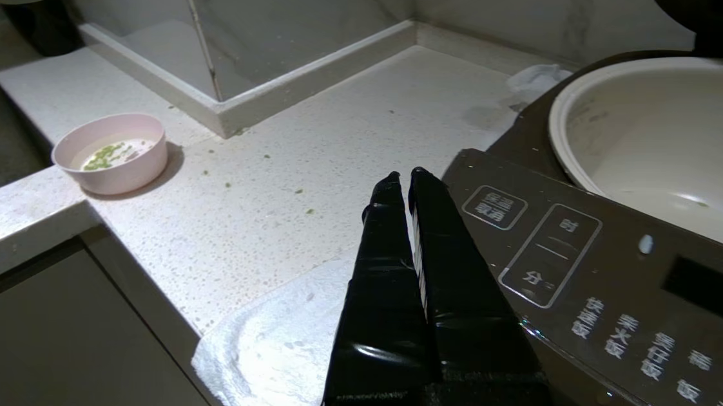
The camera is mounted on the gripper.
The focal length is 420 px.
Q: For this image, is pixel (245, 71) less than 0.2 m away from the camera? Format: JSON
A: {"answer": false}
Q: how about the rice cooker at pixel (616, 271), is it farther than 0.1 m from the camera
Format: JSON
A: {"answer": true}
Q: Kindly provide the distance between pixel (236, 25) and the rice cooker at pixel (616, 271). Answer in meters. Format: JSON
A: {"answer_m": 0.533}
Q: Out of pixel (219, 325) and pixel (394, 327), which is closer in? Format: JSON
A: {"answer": "pixel (394, 327)"}
